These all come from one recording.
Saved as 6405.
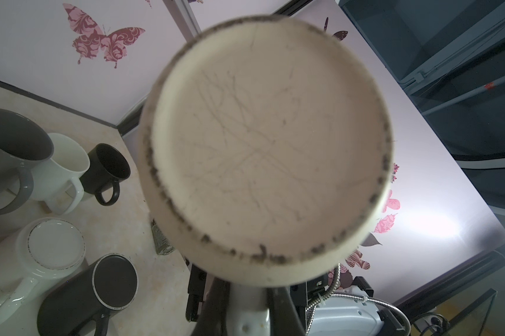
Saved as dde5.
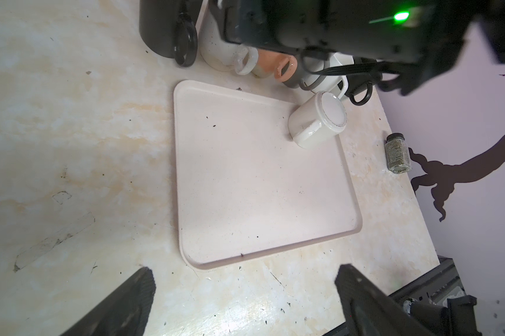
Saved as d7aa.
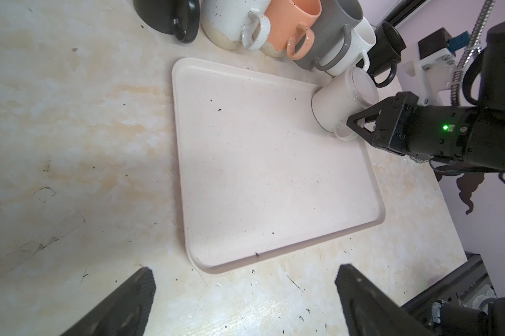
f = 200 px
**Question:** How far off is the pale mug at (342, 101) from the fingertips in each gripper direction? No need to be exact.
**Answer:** Right: 17 centimeters / up: 3 centimeters / forward: 28 centimeters.

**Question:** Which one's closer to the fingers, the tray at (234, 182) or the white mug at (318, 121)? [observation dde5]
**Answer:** The tray.

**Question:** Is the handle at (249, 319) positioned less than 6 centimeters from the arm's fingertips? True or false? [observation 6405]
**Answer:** True.

